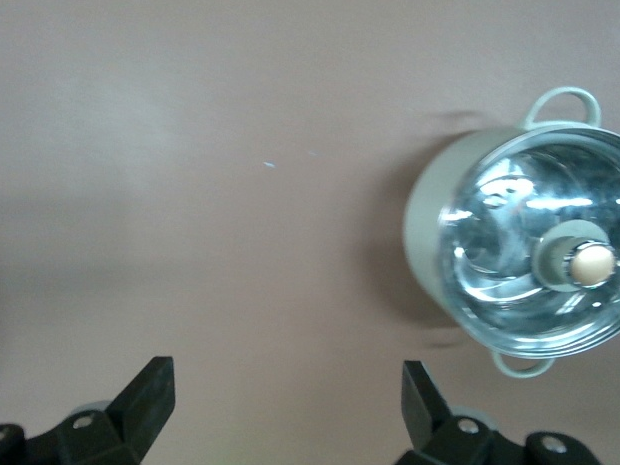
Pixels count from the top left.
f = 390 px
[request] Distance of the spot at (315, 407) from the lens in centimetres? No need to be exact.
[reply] 57 centimeters
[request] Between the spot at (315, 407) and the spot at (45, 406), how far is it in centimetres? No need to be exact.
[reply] 40 centimeters
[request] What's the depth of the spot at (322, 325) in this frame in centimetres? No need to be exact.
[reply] 54 centimeters
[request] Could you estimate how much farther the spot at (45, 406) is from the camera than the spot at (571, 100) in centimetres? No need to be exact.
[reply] 8 centimeters
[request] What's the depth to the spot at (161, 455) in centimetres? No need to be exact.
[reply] 58 centimeters
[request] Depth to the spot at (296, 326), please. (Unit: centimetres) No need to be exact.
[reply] 54 centimeters
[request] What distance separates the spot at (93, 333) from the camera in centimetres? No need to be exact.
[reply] 54 centimeters
